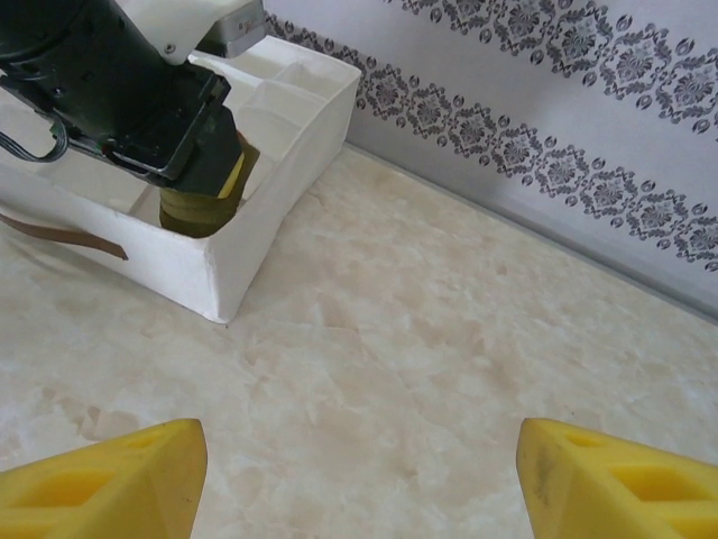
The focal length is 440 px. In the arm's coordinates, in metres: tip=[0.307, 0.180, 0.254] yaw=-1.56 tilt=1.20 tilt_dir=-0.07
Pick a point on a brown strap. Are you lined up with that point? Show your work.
Brown strap: at (62, 234)
Going straight down, the gripper lands: below the picture
Error right in the picture ≈ -0.200 m
Error up in the picture ≈ 0.220 m
Picture right, in the arm's axes = (cos(yaw), sin(yaw)) = (cos(-1.56), sin(-1.56)) = (0.011, -1.000)
Picture up, in the arm's axes = (-sin(yaw), cos(yaw)) = (1.000, 0.011)
Move = error right × picture right + error up × picture up = -0.200 × (0.011, -1.000) + 0.220 × (1.000, 0.011) = (0.218, 0.202) m
Goal = tip + move = (0.307, 0.180) + (0.218, 0.202) = (0.525, 0.382) m
Length of the move = √(0.218² + 0.202²) = 0.297 m
Lined up (within 0.02 m)? 0.297 ≥ 0.02, so no
